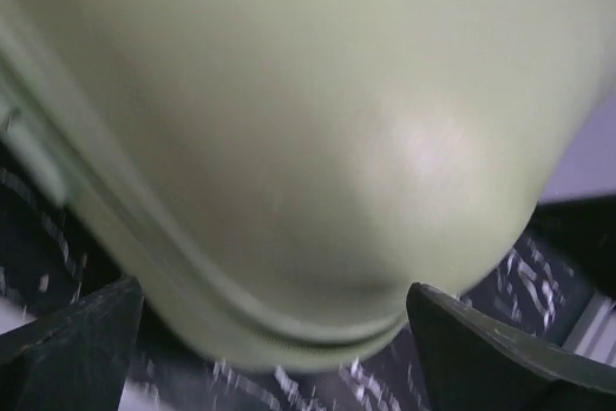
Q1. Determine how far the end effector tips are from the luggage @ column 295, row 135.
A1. The gap is 5.1 centimeters.

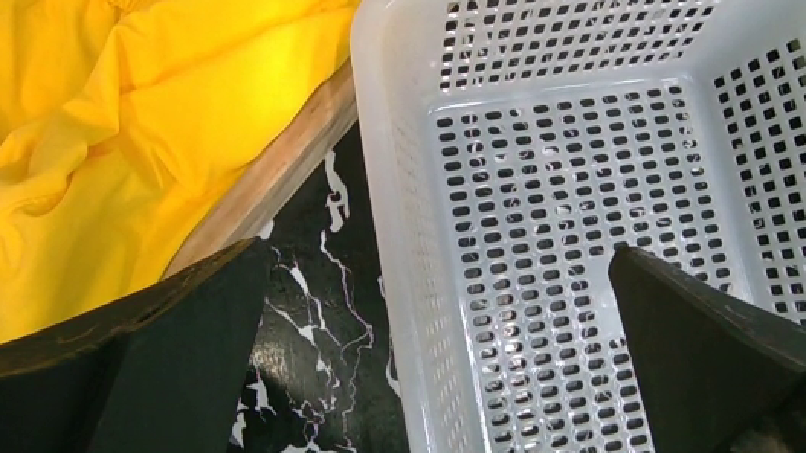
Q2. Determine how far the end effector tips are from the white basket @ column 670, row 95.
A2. The gap is 29.7 centimeters.

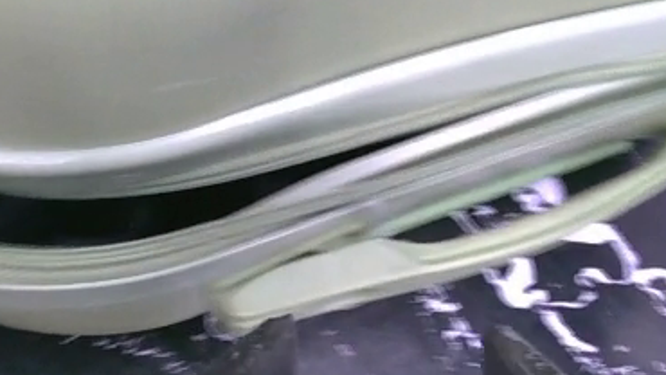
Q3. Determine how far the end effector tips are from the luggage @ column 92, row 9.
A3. The gap is 8.4 centimeters.

